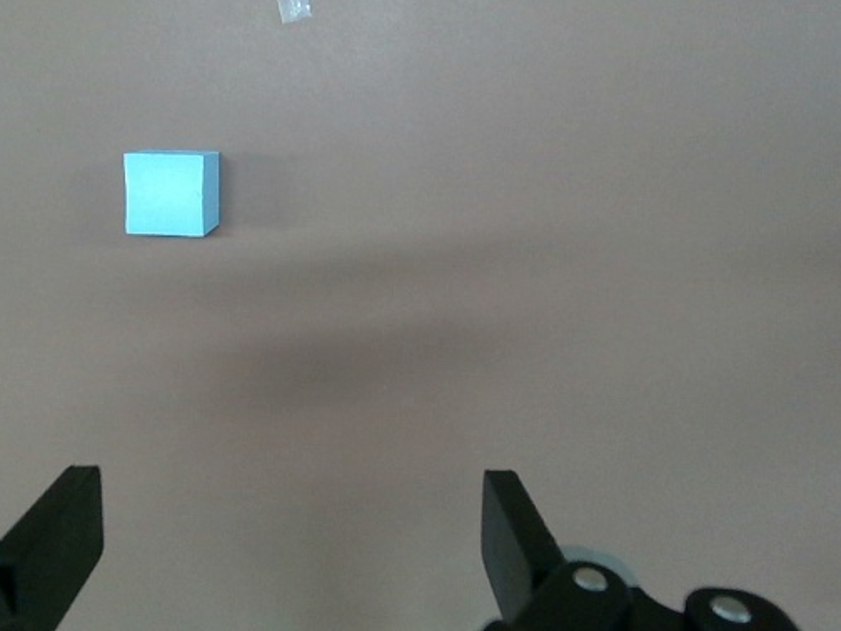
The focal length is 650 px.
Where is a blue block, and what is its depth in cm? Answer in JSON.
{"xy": [172, 184], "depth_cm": 47.9}
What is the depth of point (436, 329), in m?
0.562
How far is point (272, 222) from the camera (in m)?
0.548
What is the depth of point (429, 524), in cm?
59.7
